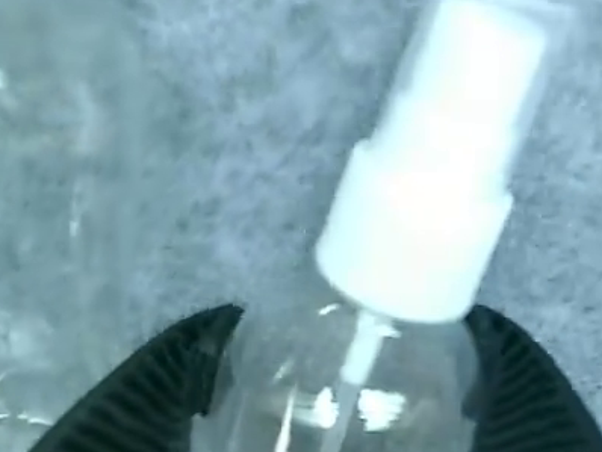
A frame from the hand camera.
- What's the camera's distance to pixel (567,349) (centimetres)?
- 12.2 centimetres
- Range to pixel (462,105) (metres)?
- 0.089 metres
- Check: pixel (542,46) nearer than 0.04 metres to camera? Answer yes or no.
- no
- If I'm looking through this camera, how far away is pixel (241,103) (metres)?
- 0.105 metres
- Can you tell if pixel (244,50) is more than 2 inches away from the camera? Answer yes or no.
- yes
